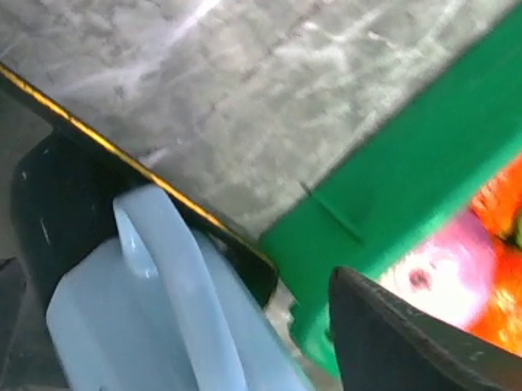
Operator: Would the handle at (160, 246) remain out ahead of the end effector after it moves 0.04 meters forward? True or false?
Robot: False
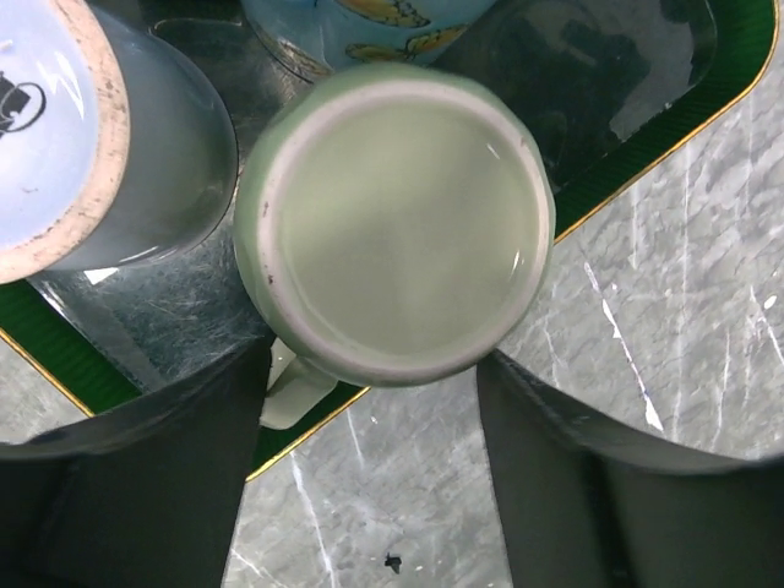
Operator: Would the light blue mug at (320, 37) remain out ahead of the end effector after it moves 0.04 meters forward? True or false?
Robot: True
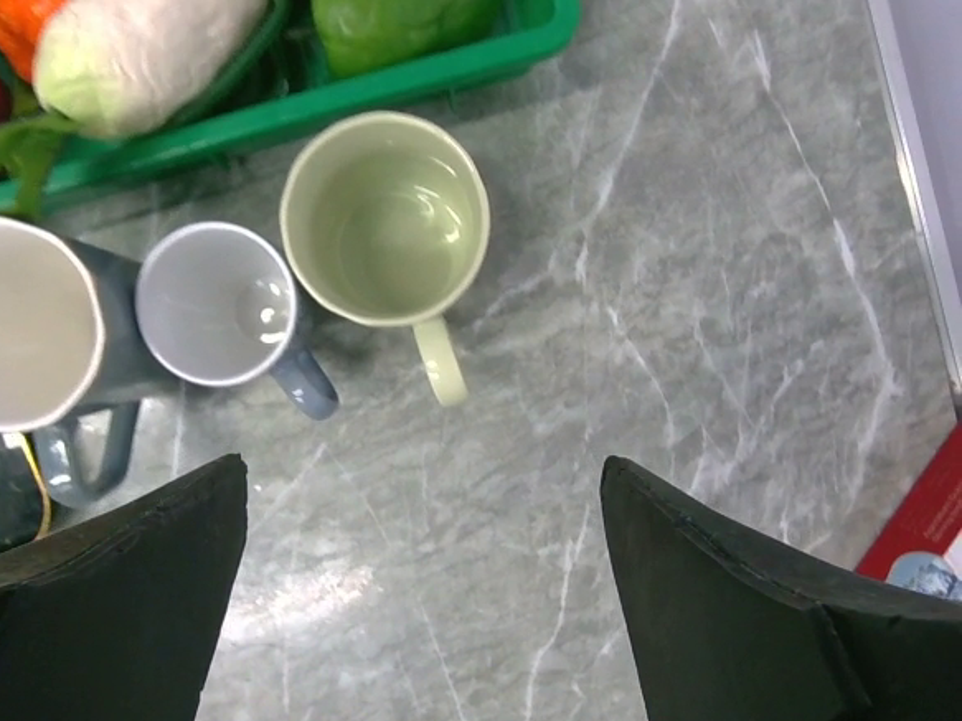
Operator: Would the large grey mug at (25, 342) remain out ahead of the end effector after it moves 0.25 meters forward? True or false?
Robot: False
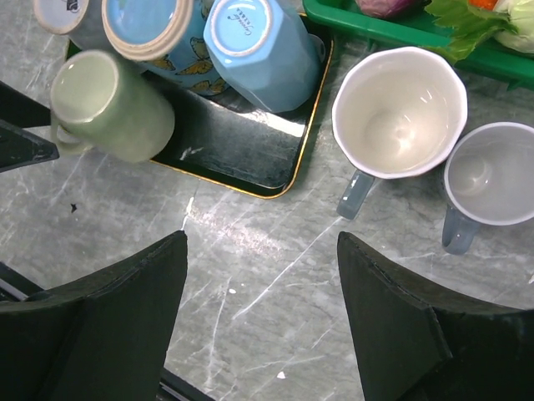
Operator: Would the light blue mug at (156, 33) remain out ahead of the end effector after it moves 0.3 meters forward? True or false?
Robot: False
